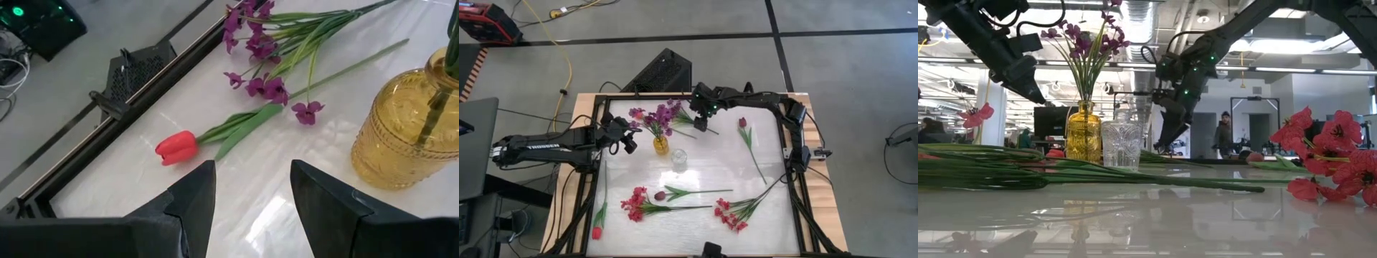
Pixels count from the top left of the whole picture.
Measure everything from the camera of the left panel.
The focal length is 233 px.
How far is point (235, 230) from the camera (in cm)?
23.1
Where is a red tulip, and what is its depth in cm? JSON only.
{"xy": [175, 146], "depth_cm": 26.4}
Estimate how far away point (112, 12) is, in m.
2.21
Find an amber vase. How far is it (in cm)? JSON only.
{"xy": [405, 136], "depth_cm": 14.7}
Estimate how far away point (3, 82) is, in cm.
205.9
